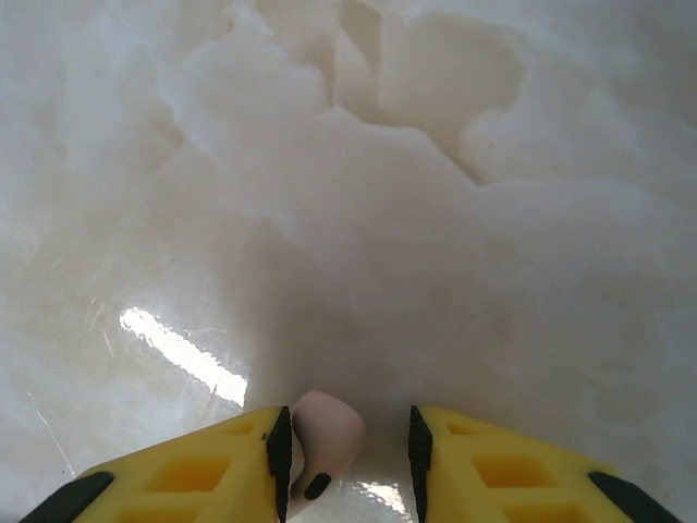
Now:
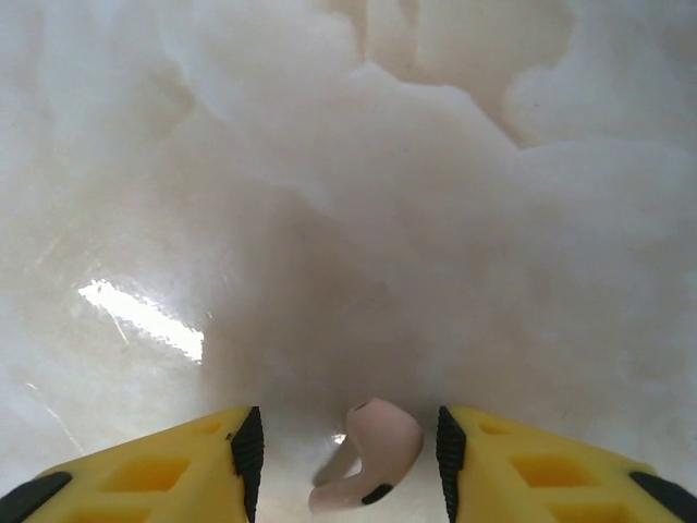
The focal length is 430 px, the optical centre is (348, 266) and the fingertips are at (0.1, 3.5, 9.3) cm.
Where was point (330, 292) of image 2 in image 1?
[298, 315]
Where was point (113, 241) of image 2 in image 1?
[108, 261]
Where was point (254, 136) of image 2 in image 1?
[234, 170]
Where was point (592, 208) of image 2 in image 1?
[549, 243]
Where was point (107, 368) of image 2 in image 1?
[94, 379]
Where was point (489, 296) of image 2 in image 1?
[448, 325]
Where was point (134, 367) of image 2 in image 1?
[118, 380]
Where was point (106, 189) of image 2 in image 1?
[105, 214]
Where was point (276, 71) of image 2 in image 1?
[254, 113]
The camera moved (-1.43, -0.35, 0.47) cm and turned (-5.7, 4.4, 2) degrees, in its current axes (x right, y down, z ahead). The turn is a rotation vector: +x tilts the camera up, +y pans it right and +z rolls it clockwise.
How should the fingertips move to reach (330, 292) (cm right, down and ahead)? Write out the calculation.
Match in image 1: (298, 315)
Lens distortion: small
Corrected for the turn = (298, 315) rotated by (5.7, -4.4, -2) degrees = (266, 275)
Disparity in x = 266 - 330 = -64 px
Pixels from centre = 266 - 348 = -82 px
Depth = (focal length × move right - pixels from centre × move ahead) / disparity = (430 × (-1.43) - (-82) × 0.47) / (-64) = (-614.9 - (-38.54)) / (-64) = -576.36 / (-64) = 9.0 cm
Right of the camera = (x - centre x) × depth / focal length = (330 - 348) × 9.0 / 430 = -0.4 cm
Down from the camera = (y - centre y) × depth / focal length = (292 - 266) × 9.0 / 430 = 0.5 cm
Offset = (right, down, depth) - fingertips = (-0.4, 0.5, 9.0) - (0.1, 3.5, 9.3) = (-0.5, -3.0, -0.3) cm
Would the fingertips close on that exact spot? no
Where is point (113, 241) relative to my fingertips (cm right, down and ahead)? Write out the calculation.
Match in image 1: (108, 261)
Lens distortion: small
Corrected for the turn = (108, 261) rotated by (5.7, -4.4, -2) degrees = (60, 226)
Disparity in x = 60 - 113 = -53 px
Pixels from centre = 60 - 348 = -288 px
Depth = (focal length × move right - pixels from centre × move ahead) / disparity = (430 × (-1.43) - (-288) × 0.47) / (-53) = (-614.9 - (-135.36)) / (-53) = -479.54 / (-53) = 9.0 cm
Right of the camera = (x - centre x) × depth / focal length = (113 - 348) × 9.0 / 430 = -4.9 cm
Down from the camera = (y - centre y) × depth / focal length = (241 - 266) × 9.0 / 430 = -0.5 cm
Offset = (right, down, depth) - fingertips = (-4.9, -0.5, 9.0) - (0.1, 3.5, 9.3) = (-5.0, -4.0, -0.3) cm
Would the fingertips close on that exact spot? no
